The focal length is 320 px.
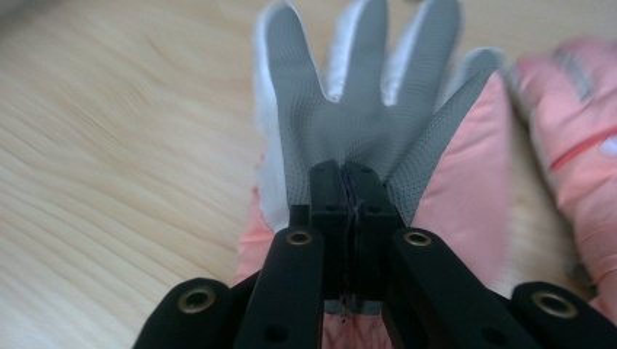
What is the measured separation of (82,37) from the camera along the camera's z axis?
0.243 metres

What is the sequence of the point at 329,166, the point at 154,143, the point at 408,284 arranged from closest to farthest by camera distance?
the point at 408,284 < the point at 329,166 < the point at 154,143

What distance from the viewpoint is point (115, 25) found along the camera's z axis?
0.821 feet

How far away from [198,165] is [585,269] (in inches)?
8.03

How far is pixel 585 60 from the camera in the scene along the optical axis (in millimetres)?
176

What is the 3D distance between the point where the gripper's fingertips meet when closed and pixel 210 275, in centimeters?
8.1

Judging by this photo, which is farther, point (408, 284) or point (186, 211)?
point (186, 211)

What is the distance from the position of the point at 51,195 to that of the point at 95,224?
1.39 inches

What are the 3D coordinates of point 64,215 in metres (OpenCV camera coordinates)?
(-0.131, 0.023, 0.169)

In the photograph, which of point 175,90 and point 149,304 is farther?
point 175,90

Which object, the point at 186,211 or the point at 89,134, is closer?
the point at 186,211

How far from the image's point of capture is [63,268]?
156 mm

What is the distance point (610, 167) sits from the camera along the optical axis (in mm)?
139

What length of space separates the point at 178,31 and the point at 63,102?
0.096 m

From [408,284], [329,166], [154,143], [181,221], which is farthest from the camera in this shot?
[154,143]

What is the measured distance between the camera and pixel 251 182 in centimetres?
17.8

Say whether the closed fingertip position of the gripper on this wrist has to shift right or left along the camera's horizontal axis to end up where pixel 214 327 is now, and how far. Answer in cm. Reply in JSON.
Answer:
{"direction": "left", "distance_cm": 2.4}

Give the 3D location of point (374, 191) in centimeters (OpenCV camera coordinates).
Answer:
(1.9, 0.5, 8.9)

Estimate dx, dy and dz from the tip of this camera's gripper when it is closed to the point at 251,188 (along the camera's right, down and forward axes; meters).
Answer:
(-0.040, 0.001, 0.064)

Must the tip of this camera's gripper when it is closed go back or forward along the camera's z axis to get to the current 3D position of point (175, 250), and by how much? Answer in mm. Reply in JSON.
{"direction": "forward", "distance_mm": 47}

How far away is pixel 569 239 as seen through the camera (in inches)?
6.26

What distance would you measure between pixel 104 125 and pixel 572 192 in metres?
0.261

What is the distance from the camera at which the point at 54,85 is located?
219mm

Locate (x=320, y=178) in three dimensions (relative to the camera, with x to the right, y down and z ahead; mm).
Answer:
(4, 1, 100)

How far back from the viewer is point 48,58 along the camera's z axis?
23.2cm

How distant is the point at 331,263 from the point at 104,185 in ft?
0.514

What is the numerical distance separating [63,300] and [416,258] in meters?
0.166
